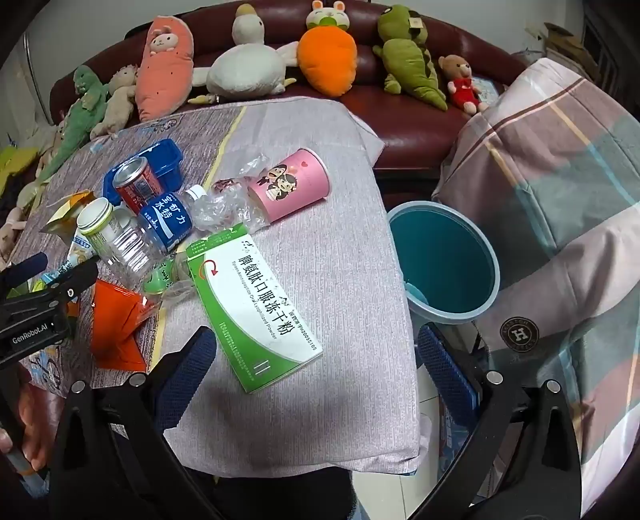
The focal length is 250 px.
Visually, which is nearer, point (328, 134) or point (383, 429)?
point (383, 429)

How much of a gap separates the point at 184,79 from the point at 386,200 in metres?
0.925

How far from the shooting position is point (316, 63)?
2.351 ft

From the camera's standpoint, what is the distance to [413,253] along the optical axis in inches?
20.80

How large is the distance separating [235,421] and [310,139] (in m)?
0.443

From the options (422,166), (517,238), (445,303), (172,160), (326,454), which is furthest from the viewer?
(422,166)

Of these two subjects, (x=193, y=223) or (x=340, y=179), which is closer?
(x=193, y=223)

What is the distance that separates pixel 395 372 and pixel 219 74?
0.851 meters

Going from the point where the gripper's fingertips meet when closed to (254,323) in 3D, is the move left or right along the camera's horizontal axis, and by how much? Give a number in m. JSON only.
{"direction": "left", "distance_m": 0.053}

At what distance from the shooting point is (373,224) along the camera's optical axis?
308mm

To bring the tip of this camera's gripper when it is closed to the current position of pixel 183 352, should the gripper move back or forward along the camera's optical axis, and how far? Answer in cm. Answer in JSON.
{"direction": "back", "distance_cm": 4.9}

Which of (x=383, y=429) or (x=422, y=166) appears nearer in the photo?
(x=383, y=429)

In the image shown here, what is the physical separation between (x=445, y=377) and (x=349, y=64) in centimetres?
103.5

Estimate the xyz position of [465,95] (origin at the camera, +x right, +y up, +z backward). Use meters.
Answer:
(0.702, 0.760, -0.811)

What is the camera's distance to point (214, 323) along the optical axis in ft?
0.639

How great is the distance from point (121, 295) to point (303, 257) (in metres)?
0.215

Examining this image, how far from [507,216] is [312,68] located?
0.830m

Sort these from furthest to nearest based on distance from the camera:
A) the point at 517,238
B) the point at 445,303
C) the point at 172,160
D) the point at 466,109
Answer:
the point at 466,109 → the point at 445,303 → the point at 172,160 → the point at 517,238

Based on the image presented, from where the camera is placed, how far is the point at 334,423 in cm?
18.0

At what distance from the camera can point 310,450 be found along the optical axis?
16.5 cm

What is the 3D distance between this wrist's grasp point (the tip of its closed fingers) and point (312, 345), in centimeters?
6.9

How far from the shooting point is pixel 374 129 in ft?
2.051

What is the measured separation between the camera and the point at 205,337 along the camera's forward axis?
0.316 feet

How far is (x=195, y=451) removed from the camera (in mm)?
152

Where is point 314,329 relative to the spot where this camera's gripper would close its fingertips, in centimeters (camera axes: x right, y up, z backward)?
(-0.3, -3.3, -10.0)

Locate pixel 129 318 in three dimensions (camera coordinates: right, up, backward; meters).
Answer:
(-0.195, -0.063, -0.197)

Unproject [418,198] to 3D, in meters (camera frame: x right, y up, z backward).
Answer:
(0.352, 0.203, -0.781)
